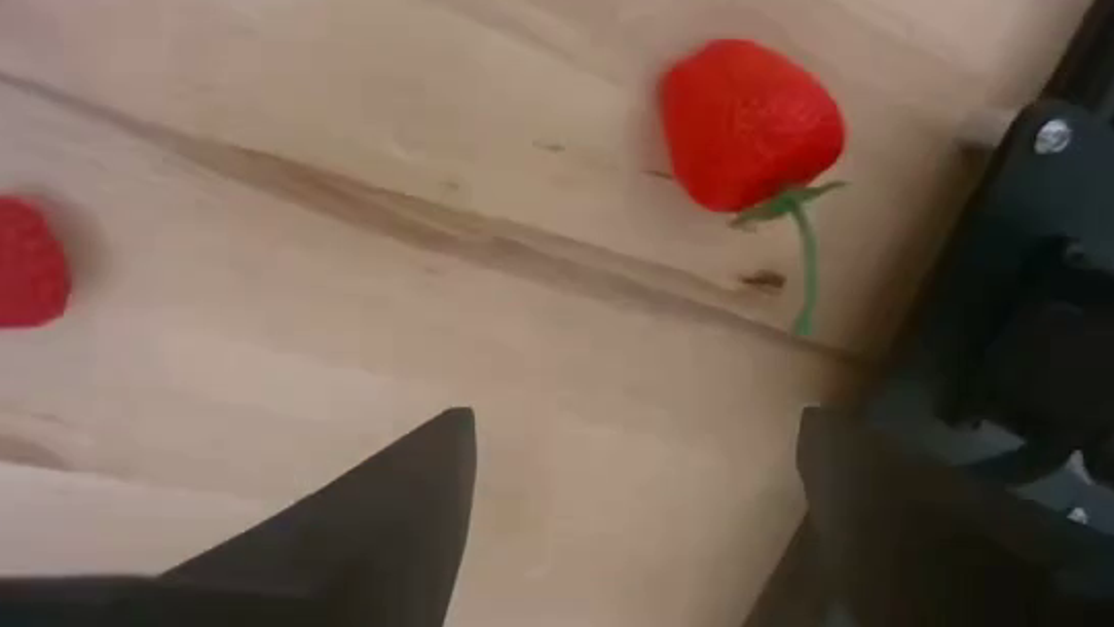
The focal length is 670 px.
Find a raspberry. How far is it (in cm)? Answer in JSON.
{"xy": [1, 266], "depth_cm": 13.9}
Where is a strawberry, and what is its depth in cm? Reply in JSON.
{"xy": [751, 124], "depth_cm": 15.0}
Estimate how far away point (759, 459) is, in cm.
23.2
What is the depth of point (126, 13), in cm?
13.9
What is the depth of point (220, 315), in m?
0.167
